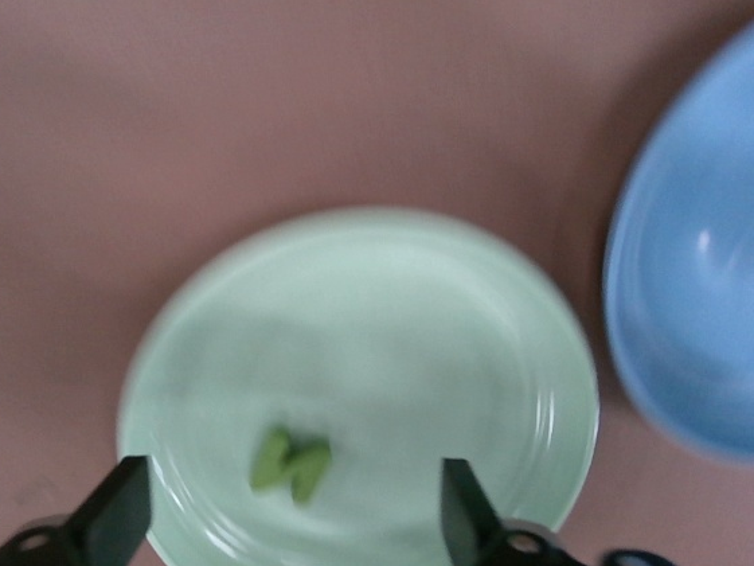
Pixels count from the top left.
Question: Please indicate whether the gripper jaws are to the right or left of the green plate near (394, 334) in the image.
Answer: left

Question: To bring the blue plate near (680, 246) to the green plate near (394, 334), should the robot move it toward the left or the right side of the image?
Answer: left

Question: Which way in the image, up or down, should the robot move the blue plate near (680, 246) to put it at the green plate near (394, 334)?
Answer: down

